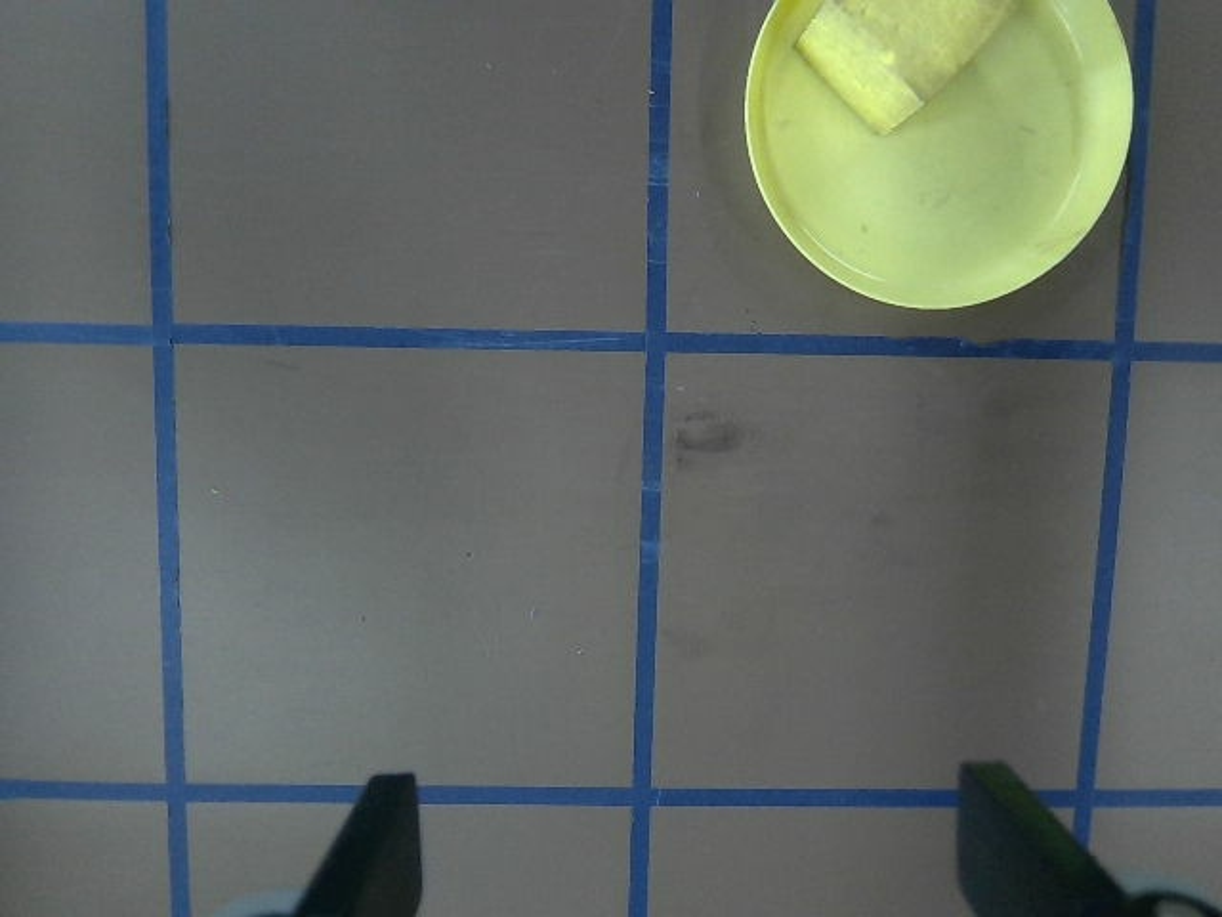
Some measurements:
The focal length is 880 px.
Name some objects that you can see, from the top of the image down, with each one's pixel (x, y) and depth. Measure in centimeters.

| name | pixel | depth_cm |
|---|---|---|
| yellow sponge | [884, 60] | 42.1 |
| yellow plate | [988, 188] | 42.8 |

